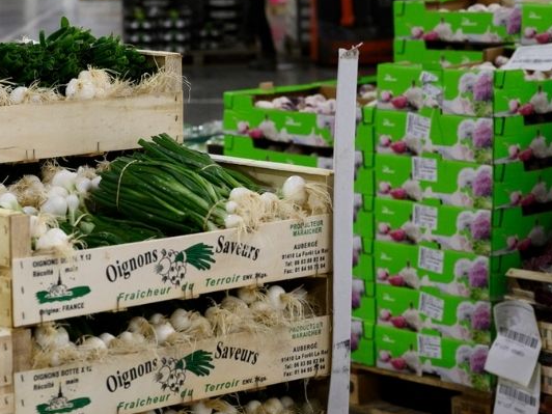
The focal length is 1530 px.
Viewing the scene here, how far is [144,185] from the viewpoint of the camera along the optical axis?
417 cm

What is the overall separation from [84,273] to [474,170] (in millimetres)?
2336

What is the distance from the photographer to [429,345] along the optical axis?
19.6ft

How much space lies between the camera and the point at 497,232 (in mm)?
5754

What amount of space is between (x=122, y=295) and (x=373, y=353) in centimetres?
247

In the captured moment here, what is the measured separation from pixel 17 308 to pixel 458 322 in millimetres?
2596

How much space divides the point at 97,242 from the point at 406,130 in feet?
7.54

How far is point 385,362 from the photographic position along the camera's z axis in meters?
6.14

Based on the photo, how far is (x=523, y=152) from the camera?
5793 millimetres

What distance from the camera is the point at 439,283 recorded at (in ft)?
19.4

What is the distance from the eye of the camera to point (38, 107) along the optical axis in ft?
14.6

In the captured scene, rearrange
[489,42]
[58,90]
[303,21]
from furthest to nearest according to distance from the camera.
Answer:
[303,21] → [489,42] → [58,90]

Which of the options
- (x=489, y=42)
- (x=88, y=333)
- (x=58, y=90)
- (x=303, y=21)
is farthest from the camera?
(x=303, y=21)

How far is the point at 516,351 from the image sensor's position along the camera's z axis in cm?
561

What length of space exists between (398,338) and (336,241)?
197cm

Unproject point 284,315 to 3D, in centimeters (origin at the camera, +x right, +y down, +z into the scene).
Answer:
(2, 30, 422)

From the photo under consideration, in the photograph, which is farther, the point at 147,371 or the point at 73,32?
the point at 73,32

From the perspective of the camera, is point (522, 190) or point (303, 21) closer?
point (522, 190)

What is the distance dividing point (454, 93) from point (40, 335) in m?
2.53

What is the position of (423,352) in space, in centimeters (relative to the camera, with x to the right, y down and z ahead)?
(57, 56, 601)

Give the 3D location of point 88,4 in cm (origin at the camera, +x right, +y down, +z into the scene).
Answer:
(-283, -307, 2303)

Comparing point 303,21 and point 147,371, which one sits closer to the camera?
point 147,371

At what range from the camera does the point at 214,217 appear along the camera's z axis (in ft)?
13.5
